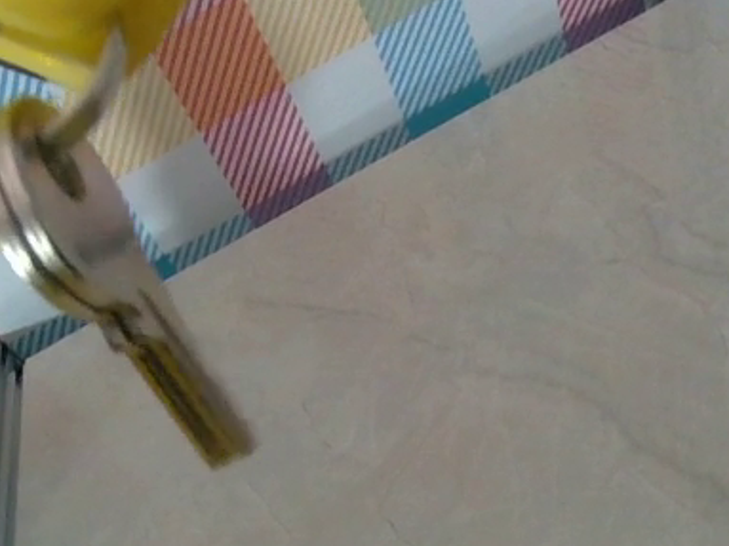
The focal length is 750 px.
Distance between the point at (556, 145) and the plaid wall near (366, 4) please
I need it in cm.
21.6 cm.
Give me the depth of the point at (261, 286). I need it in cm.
58.3 cm.
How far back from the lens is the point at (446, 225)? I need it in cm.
55.0 cm.
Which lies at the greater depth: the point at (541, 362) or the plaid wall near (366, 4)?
The plaid wall near (366, 4).
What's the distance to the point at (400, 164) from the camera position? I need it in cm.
64.2 cm.
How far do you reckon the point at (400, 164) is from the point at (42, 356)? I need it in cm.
34.8 cm.
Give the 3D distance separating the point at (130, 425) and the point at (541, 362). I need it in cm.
28.7 cm.
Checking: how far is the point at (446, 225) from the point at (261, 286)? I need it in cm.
15.0 cm.
